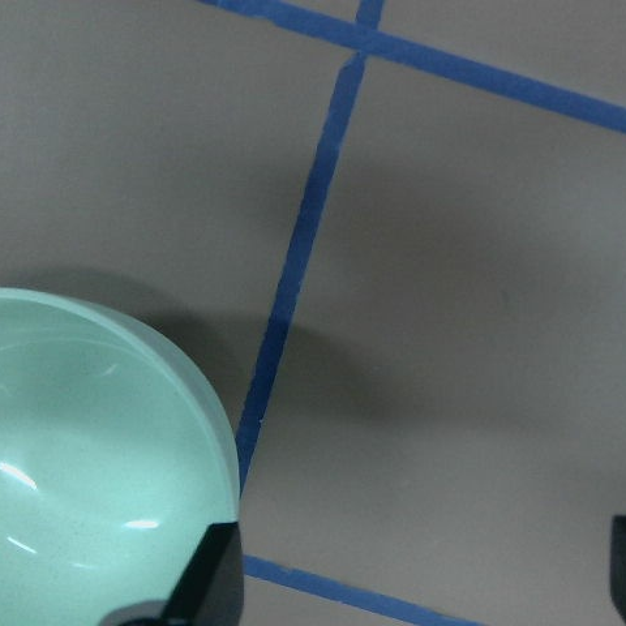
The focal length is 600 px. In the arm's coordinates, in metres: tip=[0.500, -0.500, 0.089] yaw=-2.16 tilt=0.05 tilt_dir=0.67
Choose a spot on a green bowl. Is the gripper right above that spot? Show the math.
Green bowl: at (98, 463)
Spot straight below the gripper: (416, 426)
Offset right in the image ≈ -0.135 m
Offset up in the image ≈ -0.013 m
Image right, in the arm's axes = (cos(yaw), sin(yaw)) = (cos(-2.16), sin(-2.16)) = (-0.556, -0.831)
Image up, in the arm's axes = (-sin(yaw), cos(yaw)) = (0.831, -0.556)
Move = offset right · image right + offset up · image up = -0.135 · (-0.556, -0.831) + (-0.013) · (0.831, -0.556) = (0.064, 0.119) m
Target = tip + move = (0.500, -0.500) + (0.064, 0.119) = (0.564, -0.381) m
Length of the move = √(0.064² + 0.119²) = 0.135 m
Lined up (within 0.02 m)? 0.135 ≥ 0.02, so no
